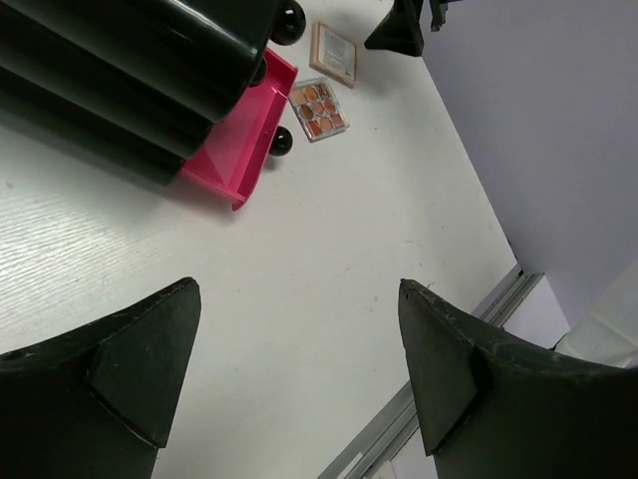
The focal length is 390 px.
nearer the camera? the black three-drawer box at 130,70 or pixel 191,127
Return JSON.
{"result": "black three-drawer box at 130,70"}
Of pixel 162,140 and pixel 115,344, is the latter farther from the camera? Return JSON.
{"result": false}
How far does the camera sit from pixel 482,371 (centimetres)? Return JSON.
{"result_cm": 7}
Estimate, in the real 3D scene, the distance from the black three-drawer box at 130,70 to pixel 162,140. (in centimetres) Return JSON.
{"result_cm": 6}
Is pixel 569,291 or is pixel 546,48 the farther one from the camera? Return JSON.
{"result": "pixel 569,291"}
